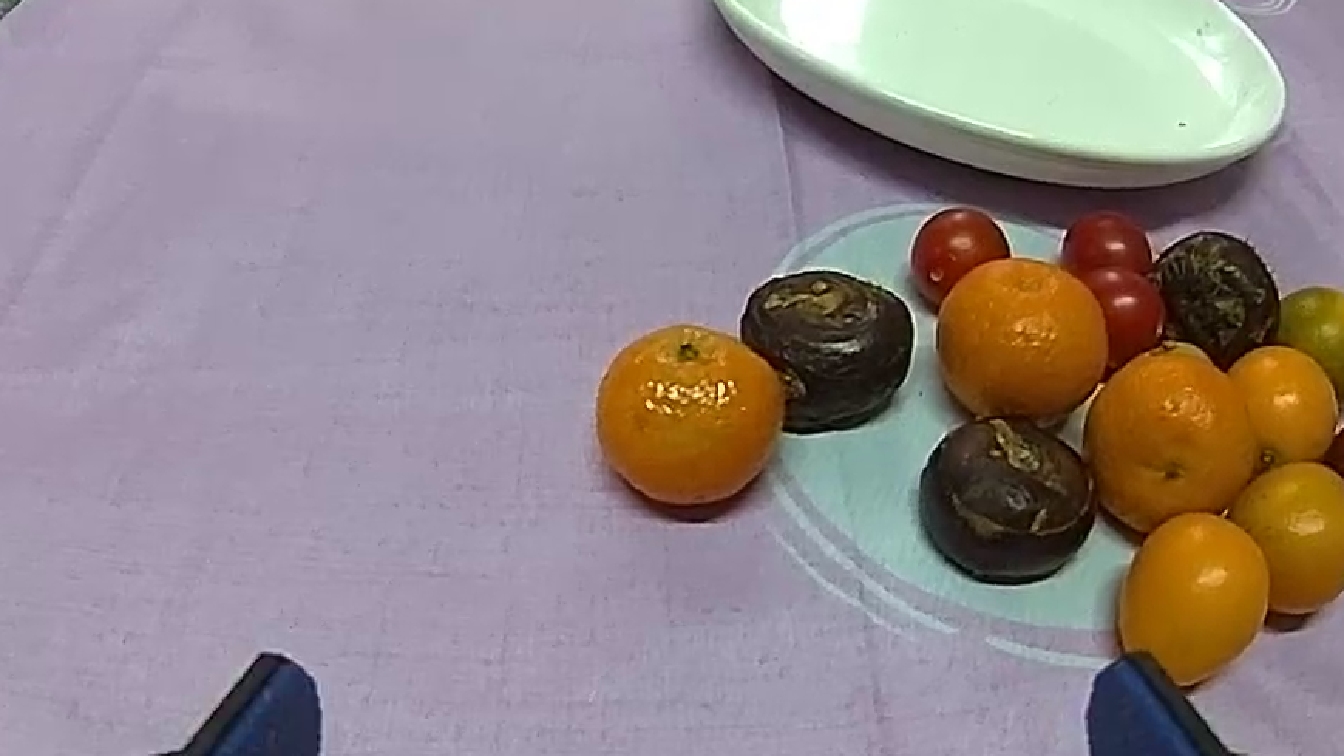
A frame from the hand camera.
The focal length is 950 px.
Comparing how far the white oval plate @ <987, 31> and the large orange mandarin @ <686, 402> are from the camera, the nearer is the large orange mandarin.
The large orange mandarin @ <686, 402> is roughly 4.2 cm across.
